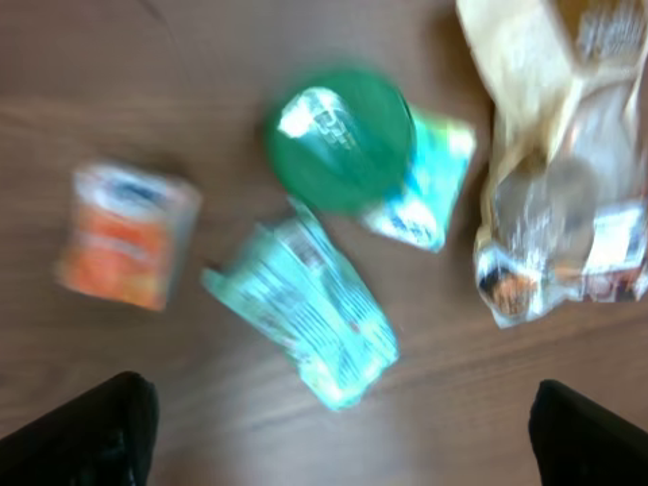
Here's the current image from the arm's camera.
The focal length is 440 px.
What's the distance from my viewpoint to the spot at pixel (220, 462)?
314mm.
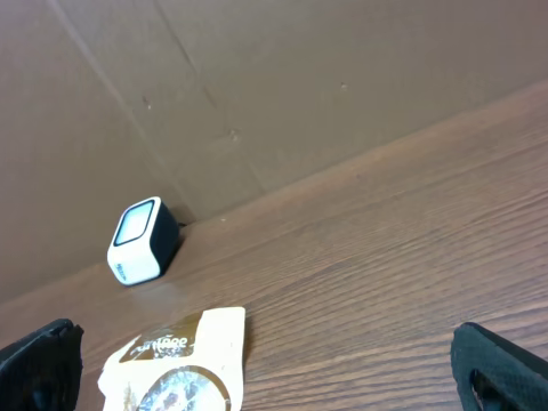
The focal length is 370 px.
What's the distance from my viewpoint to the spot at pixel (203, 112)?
598mm.
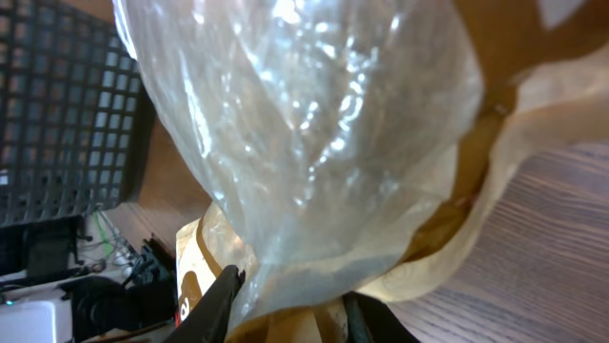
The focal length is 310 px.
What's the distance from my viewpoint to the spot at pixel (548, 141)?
216mm.
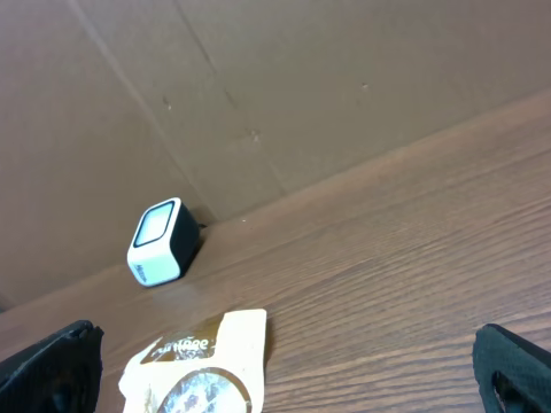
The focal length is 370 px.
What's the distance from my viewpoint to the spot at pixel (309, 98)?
567mm.
